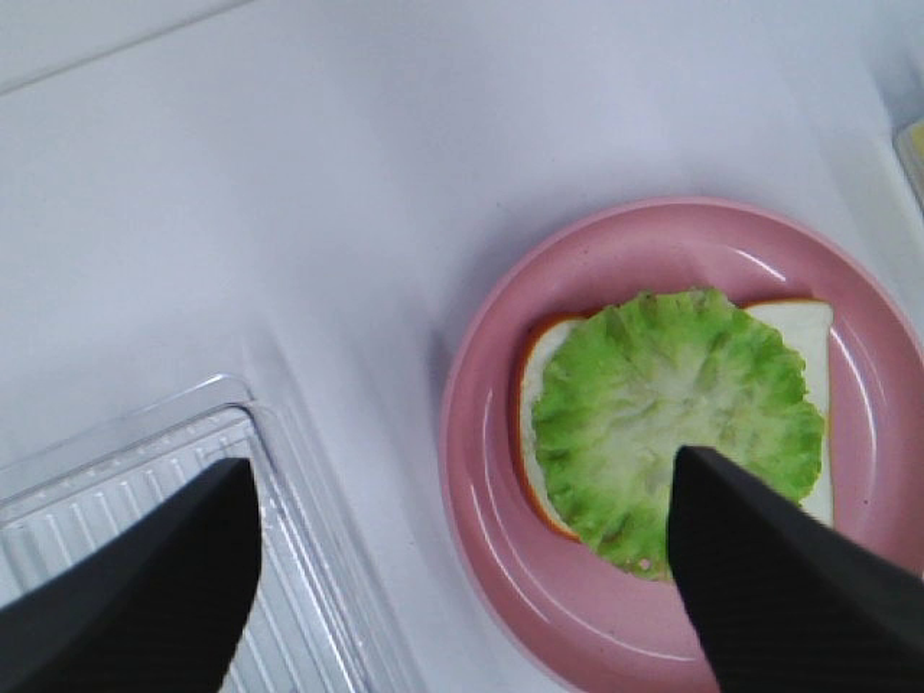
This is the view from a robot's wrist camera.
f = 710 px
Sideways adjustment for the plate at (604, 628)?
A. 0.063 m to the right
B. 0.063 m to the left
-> A
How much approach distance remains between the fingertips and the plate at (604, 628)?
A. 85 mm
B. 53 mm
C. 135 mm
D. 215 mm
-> C
